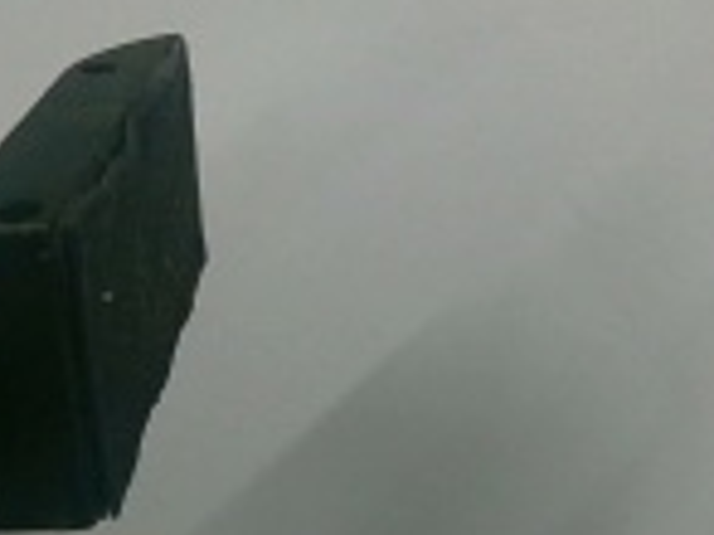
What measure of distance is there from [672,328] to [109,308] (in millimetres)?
81

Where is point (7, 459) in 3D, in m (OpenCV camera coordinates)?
(-0.025, 0.014, 0.080)

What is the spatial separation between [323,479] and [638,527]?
0.120ft

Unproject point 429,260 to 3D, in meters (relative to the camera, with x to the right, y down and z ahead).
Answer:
(0.010, -0.001, 0.142)

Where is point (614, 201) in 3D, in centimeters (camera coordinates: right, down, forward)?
(3.6, -0.9, 14.7)

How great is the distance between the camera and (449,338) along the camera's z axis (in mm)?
135

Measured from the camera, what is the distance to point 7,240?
0.237ft

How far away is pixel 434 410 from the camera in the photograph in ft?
0.43

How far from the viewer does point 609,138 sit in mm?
152

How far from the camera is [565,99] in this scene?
0.16 m

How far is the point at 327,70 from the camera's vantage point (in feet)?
0.52

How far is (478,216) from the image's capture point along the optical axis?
5.72 inches

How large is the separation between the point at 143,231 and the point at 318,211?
58 mm

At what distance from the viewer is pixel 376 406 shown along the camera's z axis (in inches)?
5.14

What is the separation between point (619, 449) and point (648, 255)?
1.12 inches

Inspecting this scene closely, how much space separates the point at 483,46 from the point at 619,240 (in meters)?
0.04

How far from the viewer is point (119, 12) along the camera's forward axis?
16.7cm

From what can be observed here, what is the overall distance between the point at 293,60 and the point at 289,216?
0.095 feet
